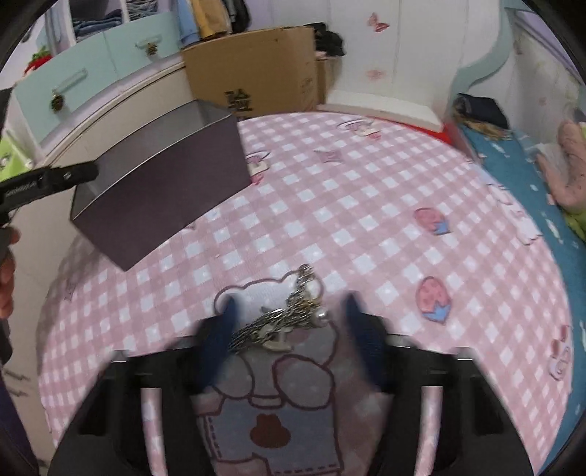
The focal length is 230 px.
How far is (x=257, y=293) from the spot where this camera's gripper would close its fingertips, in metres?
0.02

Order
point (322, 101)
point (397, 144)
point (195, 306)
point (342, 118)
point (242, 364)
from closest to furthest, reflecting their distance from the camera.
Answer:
point (242, 364) < point (195, 306) < point (397, 144) < point (342, 118) < point (322, 101)

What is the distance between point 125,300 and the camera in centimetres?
13.7

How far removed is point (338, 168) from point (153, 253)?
0.575 feet

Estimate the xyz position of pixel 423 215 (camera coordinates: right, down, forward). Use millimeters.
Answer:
(107, -22, 156)

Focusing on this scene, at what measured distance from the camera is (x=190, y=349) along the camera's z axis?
0.242 ft

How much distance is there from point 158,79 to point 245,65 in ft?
1.09

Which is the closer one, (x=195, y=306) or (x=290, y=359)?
(x=290, y=359)

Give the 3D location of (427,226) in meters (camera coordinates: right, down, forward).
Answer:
(0.106, -0.014, 0.150)

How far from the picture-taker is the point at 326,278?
13.6cm

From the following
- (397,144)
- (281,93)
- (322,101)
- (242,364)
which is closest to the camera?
(242,364)

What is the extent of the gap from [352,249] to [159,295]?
0.449 feet

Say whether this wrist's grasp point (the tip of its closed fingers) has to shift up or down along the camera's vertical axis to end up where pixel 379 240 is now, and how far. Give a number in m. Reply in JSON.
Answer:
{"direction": "up", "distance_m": 0.039}

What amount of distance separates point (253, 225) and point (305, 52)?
0.85m

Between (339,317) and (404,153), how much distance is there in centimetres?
18.6

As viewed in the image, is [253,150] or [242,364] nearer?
[242,364]

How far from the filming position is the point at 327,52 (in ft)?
2.73

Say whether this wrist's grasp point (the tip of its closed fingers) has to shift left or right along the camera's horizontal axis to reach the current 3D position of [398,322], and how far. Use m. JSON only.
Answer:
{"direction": "right", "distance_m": 0.062}

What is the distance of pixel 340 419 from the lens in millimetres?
88

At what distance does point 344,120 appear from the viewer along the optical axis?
25.0cm

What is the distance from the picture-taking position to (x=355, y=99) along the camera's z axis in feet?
3.43

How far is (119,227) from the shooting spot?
128 millimetres

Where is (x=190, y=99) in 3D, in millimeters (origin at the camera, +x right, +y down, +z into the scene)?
(-414, -607, 746)

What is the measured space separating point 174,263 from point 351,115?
0.27 m

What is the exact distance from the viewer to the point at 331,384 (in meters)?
0.10

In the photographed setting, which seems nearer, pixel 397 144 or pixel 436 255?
pixel 436 255

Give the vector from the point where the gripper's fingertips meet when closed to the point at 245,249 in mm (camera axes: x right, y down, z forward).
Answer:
(-30, -33, 24)
